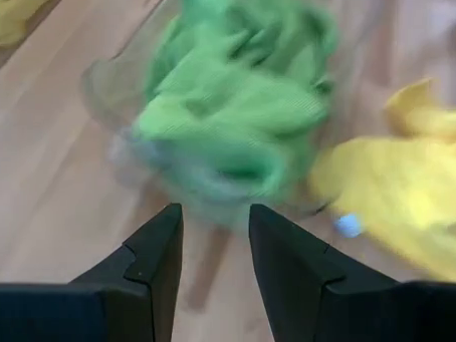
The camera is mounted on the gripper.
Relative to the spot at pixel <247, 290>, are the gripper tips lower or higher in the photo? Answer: Higher.
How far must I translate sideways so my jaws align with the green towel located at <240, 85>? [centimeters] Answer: Right 2.5 cm.
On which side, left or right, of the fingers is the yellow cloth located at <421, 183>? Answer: Right.
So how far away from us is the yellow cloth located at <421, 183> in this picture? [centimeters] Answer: 31.4 cm.
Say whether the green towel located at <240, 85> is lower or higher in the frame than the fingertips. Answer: Higher.
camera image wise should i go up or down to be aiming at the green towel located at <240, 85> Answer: Up.
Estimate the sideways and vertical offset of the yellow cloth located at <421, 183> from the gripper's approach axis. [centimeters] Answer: Right 21.4 cm, down 6.9 cm.
